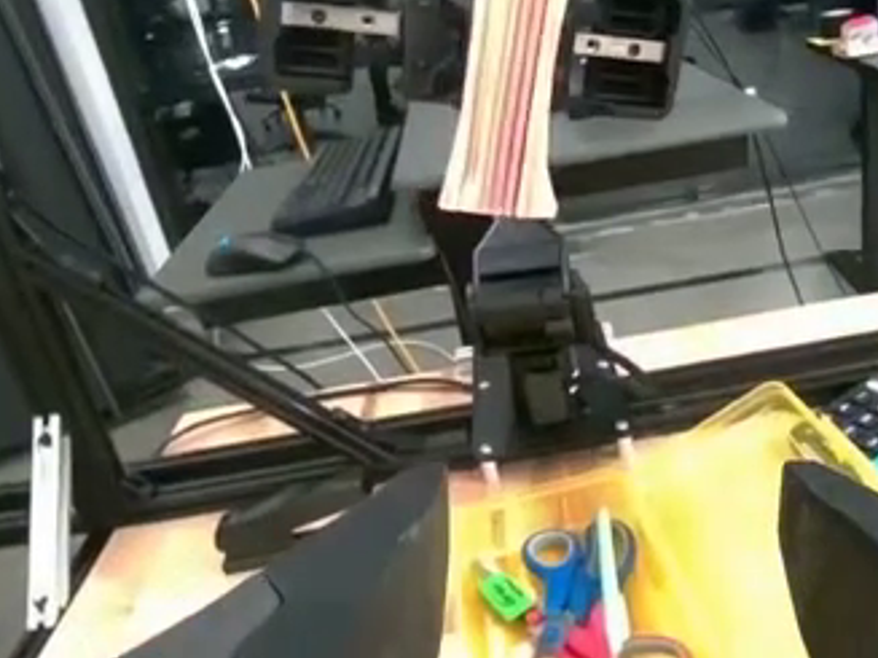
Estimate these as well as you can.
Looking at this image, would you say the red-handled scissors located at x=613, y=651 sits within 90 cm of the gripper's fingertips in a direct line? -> Yep
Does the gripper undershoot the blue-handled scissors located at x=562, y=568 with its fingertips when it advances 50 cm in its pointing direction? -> Nope
